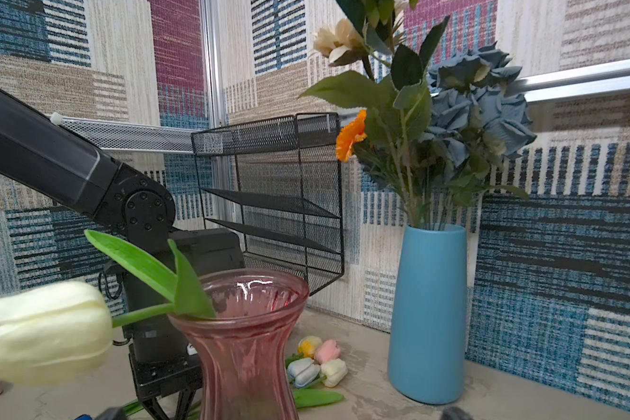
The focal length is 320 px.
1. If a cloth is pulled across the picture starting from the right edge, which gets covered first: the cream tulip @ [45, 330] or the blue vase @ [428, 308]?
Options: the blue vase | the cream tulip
the blue vase
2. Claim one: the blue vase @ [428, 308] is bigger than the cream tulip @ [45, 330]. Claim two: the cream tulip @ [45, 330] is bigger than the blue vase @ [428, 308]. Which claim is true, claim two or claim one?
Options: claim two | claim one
claim one
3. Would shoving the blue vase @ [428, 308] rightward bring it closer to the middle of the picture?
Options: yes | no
no
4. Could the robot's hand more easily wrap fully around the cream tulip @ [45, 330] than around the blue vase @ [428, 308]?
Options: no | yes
yes
